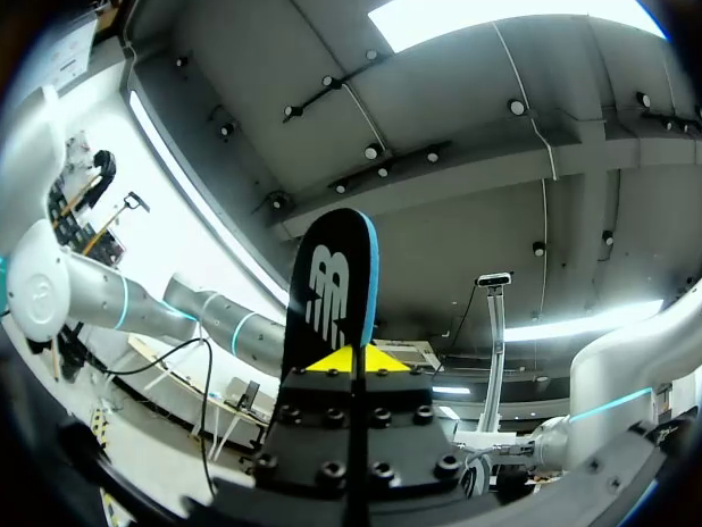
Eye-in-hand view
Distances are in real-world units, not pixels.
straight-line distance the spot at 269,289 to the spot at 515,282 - 3.2 m.
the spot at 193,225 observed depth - 2.6 m.
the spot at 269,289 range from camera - 3.1 m.
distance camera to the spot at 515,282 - 2.5 m.
